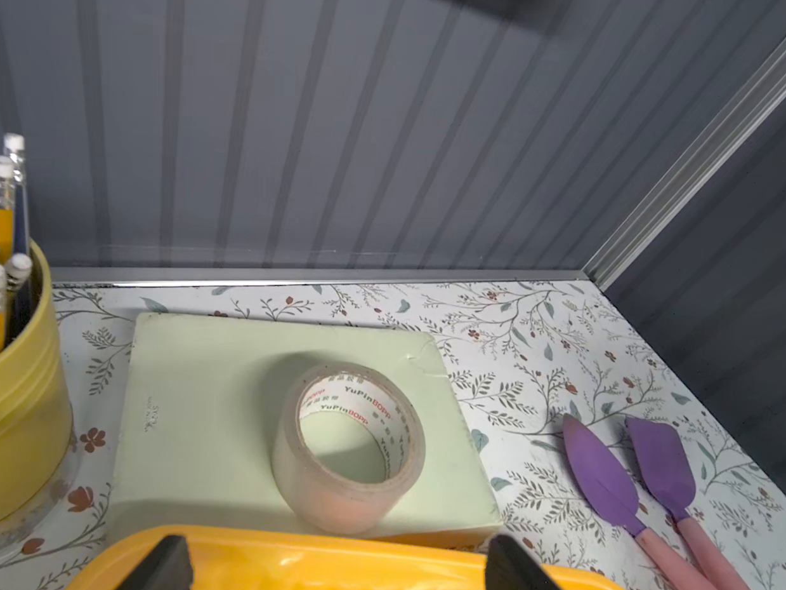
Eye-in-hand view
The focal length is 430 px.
which farther the tape roll at (342,503) vs the shovel at (667,474): The shovel
the tape roll at (342,503) width estimate: 9.2cm
estimated 3D distance, the tape roll at (342,503) to the shovel at (667,474): 39.6cm
